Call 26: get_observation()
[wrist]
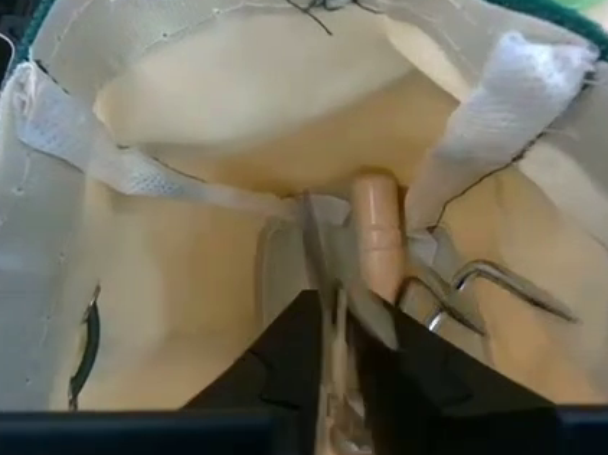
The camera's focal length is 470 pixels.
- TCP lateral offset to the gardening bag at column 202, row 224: Left: 3 centimetres
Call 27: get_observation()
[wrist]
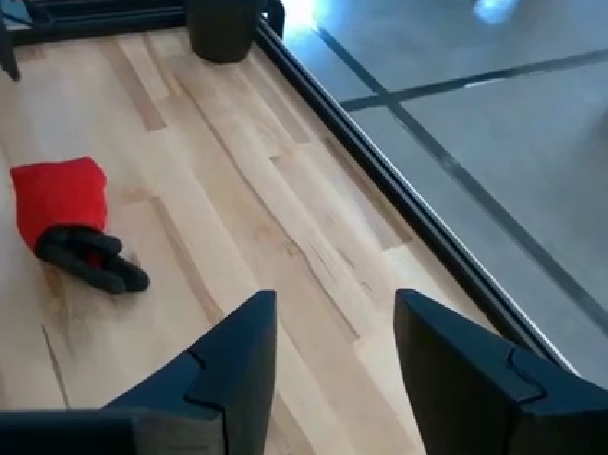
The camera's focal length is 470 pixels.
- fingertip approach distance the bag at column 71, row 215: 26 centimetres
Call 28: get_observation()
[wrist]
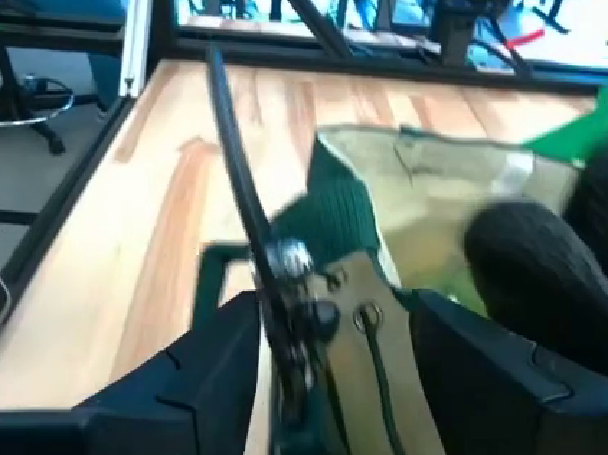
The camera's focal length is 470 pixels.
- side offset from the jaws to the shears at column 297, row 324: Left: 1 centimetre
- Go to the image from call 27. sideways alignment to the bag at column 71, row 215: Left: 19 centimetres
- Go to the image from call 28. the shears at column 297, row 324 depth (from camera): 10 centimetres
